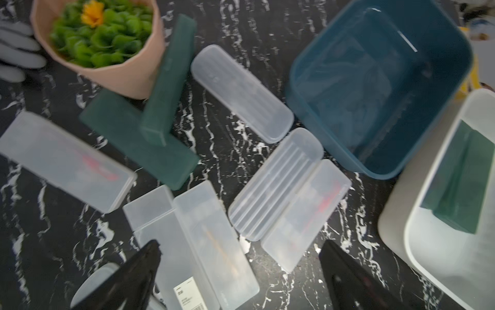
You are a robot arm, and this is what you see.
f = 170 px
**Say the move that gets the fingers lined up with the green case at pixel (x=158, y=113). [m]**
left by 0.110, up by 0.025

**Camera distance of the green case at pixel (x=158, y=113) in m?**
0.231

